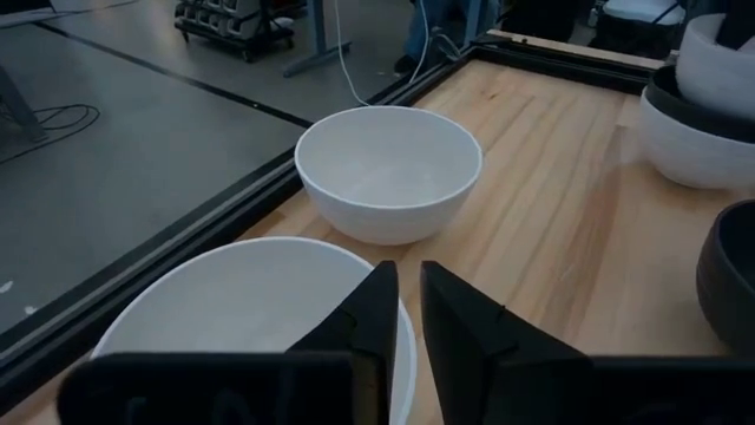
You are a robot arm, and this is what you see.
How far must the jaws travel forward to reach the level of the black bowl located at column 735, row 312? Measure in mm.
95mm
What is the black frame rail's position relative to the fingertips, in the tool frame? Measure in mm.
left: 226mm, down: 105mm and forward: 106mm
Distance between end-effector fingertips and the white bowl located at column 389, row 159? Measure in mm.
274mm
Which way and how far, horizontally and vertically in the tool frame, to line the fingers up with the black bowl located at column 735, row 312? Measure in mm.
right: 199mm and down: 73mm
